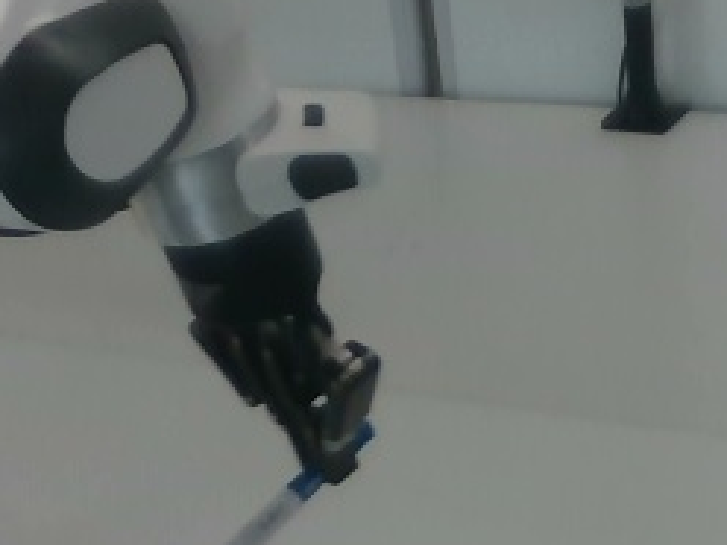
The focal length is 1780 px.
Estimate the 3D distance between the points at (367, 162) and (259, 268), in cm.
7.8
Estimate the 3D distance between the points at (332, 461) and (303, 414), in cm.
3.8
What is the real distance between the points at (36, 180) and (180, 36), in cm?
10.3
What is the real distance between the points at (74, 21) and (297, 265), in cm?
18.8
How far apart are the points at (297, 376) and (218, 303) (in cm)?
6.6
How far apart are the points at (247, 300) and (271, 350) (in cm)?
4.1
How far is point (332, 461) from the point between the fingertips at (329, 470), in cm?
2.5
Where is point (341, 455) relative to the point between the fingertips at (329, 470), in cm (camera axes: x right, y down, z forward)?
0.7, -0.8, -2.7
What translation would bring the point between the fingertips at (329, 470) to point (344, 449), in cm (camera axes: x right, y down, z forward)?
0.9, -1.1, -2.7
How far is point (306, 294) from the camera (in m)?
0.902
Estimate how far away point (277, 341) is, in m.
0.924
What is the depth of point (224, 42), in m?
0.815
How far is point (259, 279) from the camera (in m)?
0.883
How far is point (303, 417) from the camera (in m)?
0.957
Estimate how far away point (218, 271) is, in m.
0.878
